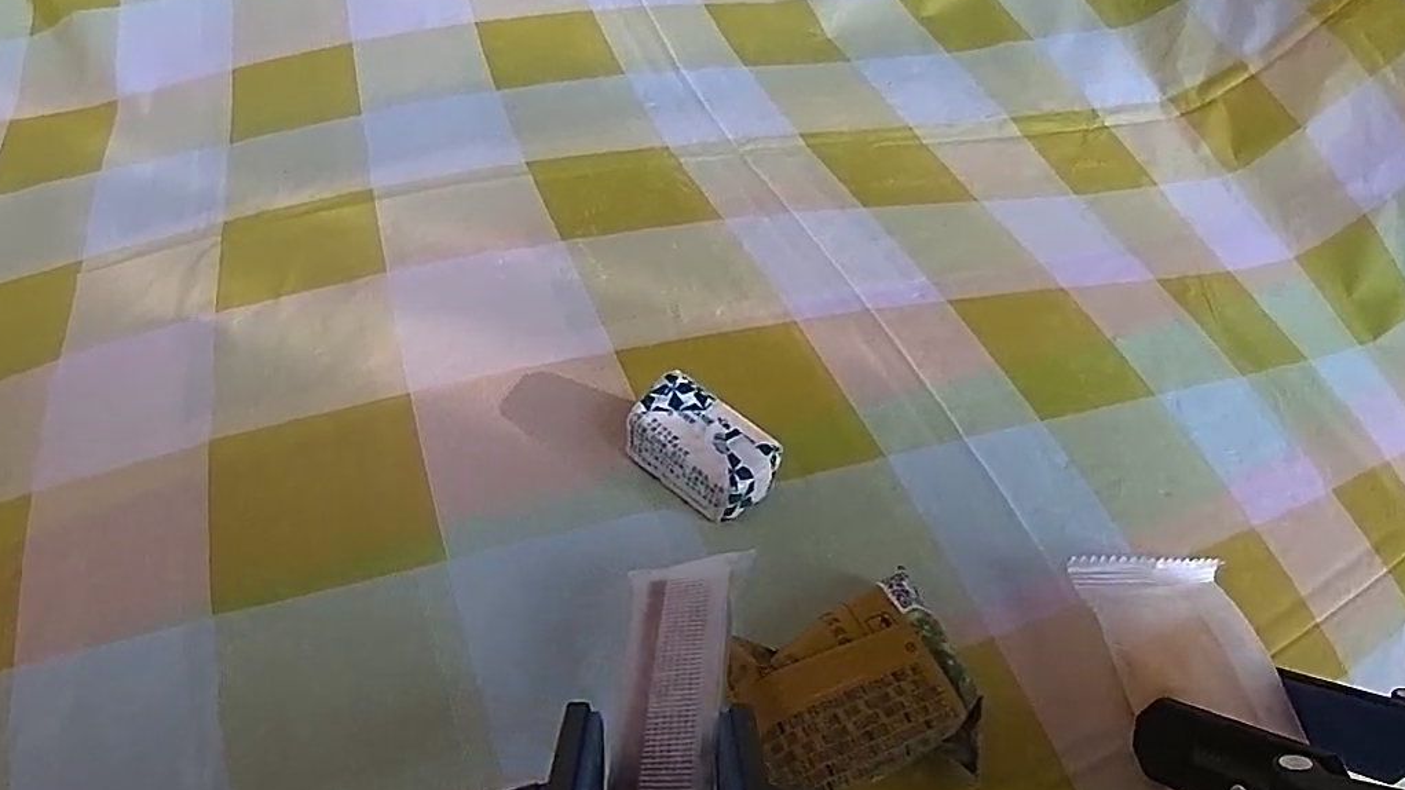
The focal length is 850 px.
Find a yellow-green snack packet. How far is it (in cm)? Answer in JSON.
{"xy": [853, 709], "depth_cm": 15.1}
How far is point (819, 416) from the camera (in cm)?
22.6
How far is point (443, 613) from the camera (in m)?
0.180
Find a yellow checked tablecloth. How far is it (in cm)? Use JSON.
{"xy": [138, 377], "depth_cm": 21.5}
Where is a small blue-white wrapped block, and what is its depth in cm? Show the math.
Pixel: (701, 445)
Endpoints: (637, 401), (764, 497)
Apparent span = √((764 − 637)² + (497 − 401)²) = 159 px
Actual span ≈ 3.8 cm
Depth = focal length × actual span / apparent span = 850 × 3.8 / 159 = 20.3 cm
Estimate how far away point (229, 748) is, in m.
0.156
